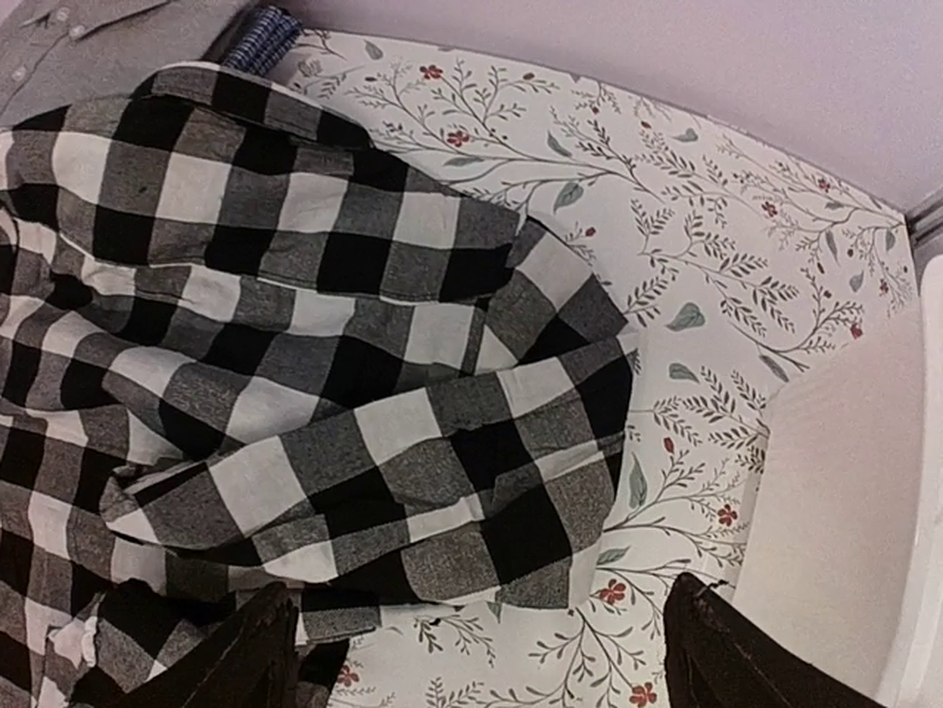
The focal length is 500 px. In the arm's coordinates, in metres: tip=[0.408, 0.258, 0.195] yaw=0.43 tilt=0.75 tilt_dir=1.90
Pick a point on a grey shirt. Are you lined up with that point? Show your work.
Grey shirt: at (155, 33)
Spot straight below the gripper: (453, 551)
Gap right in the image ≈ -0.205 m
Gap up in the image ≈ 0.306 m
Image right, in the arm's axes = (cos(yaw), sin(yaw)) = (cos(0.43), sin(0.43)) = (0.909, 0.417)
Image up, in the arm's axes = (-sin(yaw), cos(yaw)) = (-0.417, 0.909)
Move = gap right × image right + gap up × image up = -0.205 × (0.909, 0.417) + 0.306 × (-0.417, 0.909) = (-0.314, 0.193) m
New position = tip + move = (0.408, 0.258) + (-0.314, 0.193) = (0.094, 0.451) m
Distance to move = √((-0.314)² + 0.193²) = 0.369 m
Lined up (within 0.02 m)? 0.369 ≥ 0.02, so no
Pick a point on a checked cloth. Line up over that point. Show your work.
Checked cloth: at (305, 368)
Spot straight below the gripper: (453, 551)
Gap right in the image ≈ -0.079 m
Gap up in the image ≈ 0.094 m
Image right, in the arm's axes = (cos(yaw), sin(yaw)) = (cos(0.43), sin(0.43)) = (0.909, 0.417)
Image up, in the arm's axes = (-sin(yaw), cos(yaw)) = (-0.417, 0.909)
Move = gap right × image right + gap up × image up = -0.079 × (0.909, 0.417) + 0.094 × (-0.417, 0.909) = (-0.111, 0.053) m
New position = tip + move = (0.408, 0.258) + (-0.111, 0.053) = (0.297, 0.311) m
Distance to move = √((-0.111)² + 0.053²) = 0.123 m
Already lined up (within 0.02 m)? 0.123 ≥ 0.02, so no
